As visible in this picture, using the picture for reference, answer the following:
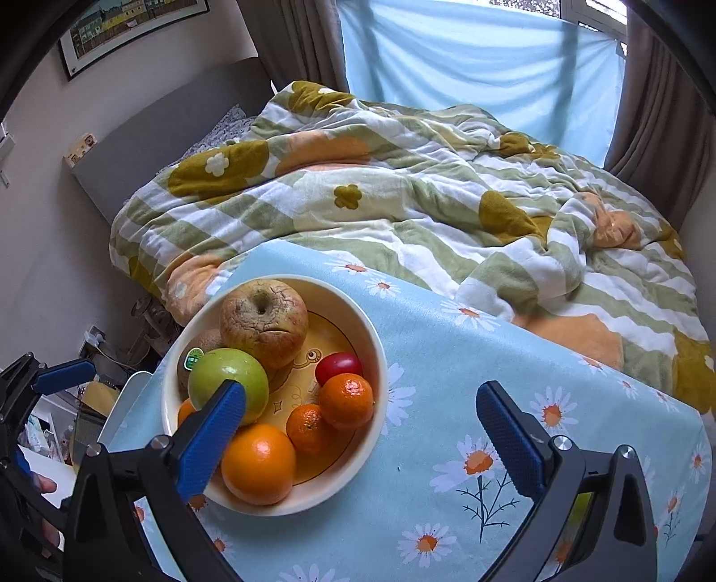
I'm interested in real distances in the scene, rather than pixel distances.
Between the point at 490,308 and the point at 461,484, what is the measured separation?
259 mm

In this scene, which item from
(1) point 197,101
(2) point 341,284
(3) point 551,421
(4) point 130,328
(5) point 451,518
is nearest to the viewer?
(5) point 451,518

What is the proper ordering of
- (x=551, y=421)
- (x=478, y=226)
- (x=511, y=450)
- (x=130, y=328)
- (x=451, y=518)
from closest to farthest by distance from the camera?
(x=511, y=450) → (x=451, y=518) → (x=551, y=421) → (x=478, y=226) → (x=130, y=328)

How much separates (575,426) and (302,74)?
4.975 feet

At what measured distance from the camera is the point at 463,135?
72.0 cm

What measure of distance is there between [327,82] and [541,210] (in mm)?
1142

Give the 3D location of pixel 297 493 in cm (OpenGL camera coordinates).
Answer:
(-4.1, -12.8, -15.3)

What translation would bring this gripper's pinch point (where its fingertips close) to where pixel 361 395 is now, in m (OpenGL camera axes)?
(0.001, -0.018, -0.033)

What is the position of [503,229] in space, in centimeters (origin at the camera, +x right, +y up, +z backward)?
(30.0, 15.8, -49.8)

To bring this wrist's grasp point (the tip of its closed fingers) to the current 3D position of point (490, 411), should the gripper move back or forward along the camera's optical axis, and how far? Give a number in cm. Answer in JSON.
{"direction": "back", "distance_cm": 3.6}

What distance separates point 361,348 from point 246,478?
4.98 inches

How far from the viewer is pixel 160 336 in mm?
1005

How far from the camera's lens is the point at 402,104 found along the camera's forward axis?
1099mm

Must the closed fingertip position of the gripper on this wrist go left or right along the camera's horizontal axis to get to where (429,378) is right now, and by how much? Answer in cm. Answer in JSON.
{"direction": "right", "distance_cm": 5.6}

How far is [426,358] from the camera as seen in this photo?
21.9 centimetres

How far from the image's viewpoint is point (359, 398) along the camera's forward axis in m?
0.16

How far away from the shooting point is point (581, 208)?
45.8cm

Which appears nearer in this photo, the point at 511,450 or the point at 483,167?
the point at 511,450

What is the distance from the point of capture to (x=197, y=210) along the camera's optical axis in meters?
0.66

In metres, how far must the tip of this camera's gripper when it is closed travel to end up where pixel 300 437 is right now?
0.07

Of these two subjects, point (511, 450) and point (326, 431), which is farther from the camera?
point (326, 431)

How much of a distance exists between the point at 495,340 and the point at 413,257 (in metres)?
0.28

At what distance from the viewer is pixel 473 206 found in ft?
1.70

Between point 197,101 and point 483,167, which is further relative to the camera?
point 197,101

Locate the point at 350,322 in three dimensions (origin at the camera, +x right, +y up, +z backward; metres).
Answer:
(-0.007, -0.013, -0.219)

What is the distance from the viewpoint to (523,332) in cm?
23.6

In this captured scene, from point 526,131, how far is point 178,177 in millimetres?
1399
